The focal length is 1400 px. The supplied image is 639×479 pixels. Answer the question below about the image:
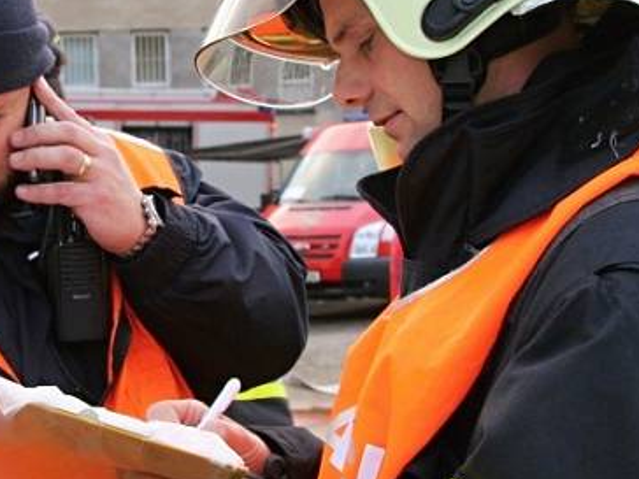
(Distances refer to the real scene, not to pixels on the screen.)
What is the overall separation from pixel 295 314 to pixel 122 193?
430mm

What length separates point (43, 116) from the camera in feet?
7.98

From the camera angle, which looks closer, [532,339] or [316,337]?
[532,339]

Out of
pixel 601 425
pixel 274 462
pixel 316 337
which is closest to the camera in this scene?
pixel 601 425

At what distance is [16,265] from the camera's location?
237 cm

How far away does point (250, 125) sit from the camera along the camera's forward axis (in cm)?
3157

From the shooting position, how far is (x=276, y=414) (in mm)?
2711

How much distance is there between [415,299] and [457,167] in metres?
0.17

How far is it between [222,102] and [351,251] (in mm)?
15470

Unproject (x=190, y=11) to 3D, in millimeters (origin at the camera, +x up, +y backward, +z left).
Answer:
(5619, -34581, 3180)

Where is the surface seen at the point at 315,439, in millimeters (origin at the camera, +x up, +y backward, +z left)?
(-340, -2366, 7)

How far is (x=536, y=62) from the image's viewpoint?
1721mm

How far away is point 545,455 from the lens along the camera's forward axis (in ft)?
4.35

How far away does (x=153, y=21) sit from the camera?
3441 cm

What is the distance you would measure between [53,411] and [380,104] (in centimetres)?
58

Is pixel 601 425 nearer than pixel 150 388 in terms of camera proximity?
Yes

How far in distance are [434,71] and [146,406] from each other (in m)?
0.92

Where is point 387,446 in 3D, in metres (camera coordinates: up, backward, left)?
(-0.23, -1.57, -0.08)

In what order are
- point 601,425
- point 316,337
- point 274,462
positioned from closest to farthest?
point 601,425, point 274,462, point 316,337

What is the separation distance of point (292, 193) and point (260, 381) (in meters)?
13.4

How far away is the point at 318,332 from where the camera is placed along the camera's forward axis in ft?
47.4

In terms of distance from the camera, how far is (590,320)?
1.36 m

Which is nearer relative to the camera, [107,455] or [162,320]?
[107,455]
